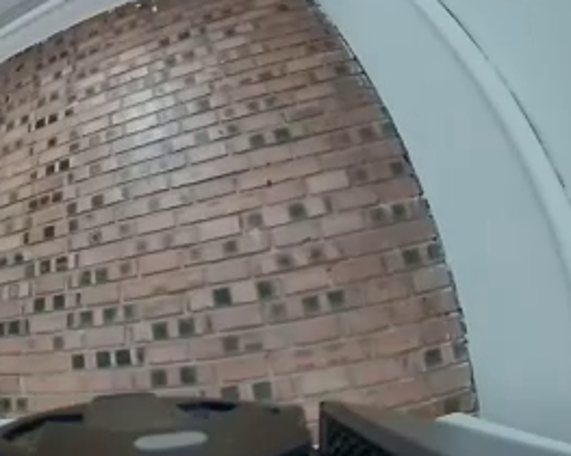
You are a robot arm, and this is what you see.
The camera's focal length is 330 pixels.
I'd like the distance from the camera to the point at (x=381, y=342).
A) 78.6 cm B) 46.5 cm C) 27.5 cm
A) 78.6 cm

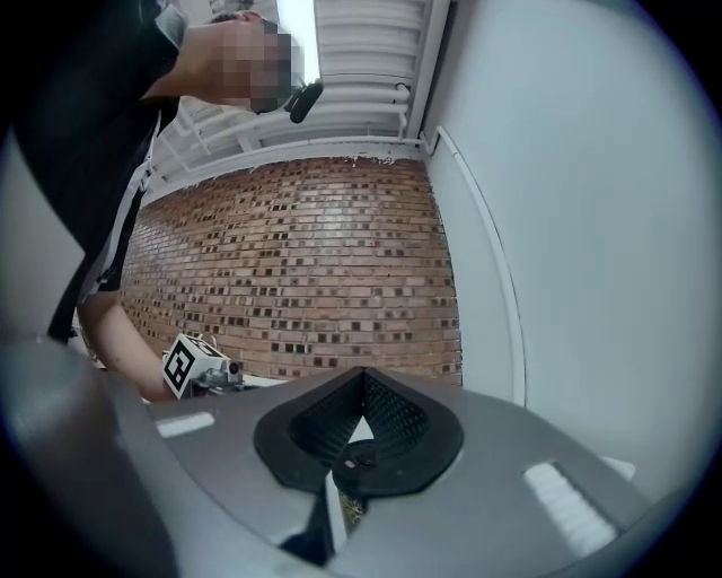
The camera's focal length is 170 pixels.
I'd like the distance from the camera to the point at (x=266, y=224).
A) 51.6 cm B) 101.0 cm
B) 101.0 cm

